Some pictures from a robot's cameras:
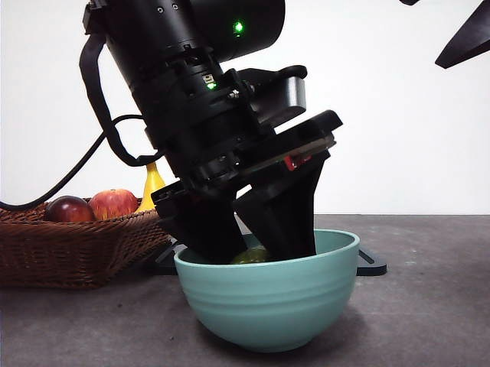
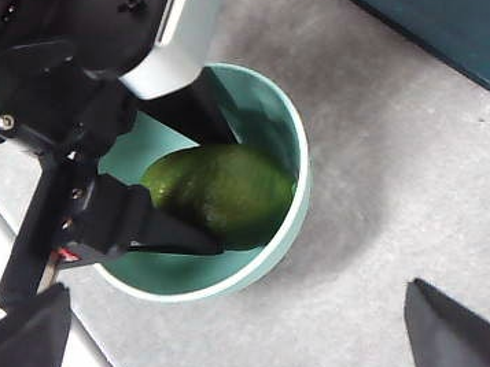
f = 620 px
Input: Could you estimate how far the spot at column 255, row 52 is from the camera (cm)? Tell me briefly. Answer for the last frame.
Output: Approximately 36.7 cm.
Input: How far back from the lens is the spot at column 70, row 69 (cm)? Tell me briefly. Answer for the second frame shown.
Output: Roughly 20.9 cm.
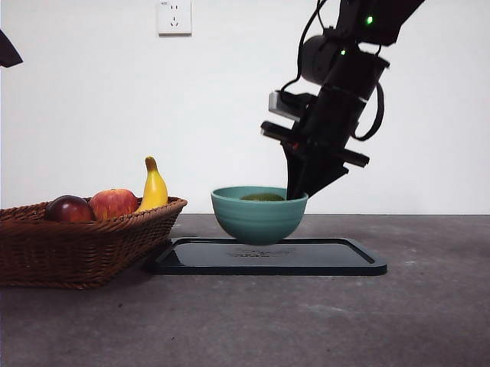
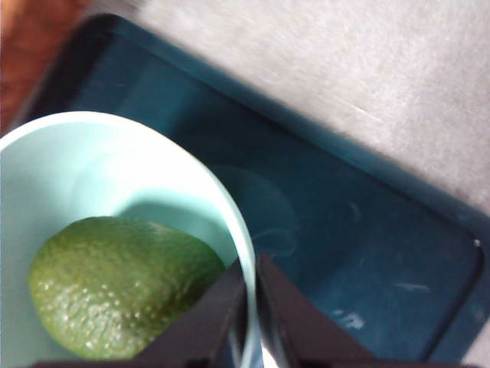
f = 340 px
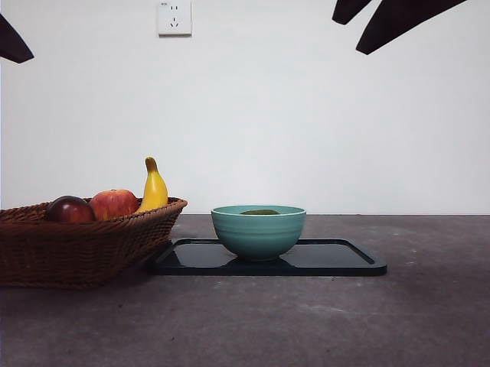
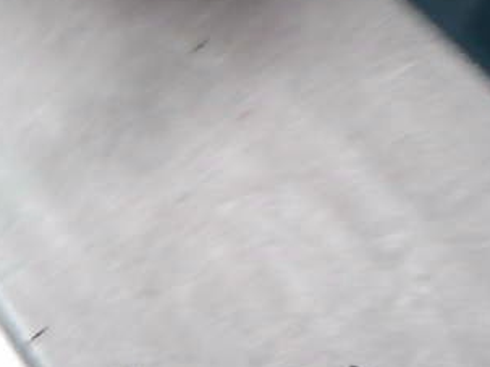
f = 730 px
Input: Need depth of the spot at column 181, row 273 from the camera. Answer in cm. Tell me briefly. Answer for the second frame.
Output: It's 29.8 cm away.
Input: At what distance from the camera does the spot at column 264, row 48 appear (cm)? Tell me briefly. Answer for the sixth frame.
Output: 35.5 cm.
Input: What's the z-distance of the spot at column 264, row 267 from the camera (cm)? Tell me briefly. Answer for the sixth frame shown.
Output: Depth: 32.4 cm.
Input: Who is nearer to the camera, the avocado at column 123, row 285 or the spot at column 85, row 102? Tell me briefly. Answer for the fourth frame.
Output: I'd say the avocado at column 123, row 285.
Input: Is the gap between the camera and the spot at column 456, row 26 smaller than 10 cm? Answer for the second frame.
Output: no
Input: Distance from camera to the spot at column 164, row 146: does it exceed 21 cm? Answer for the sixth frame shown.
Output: yes
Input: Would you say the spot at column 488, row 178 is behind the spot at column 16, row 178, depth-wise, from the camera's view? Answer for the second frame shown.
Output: no
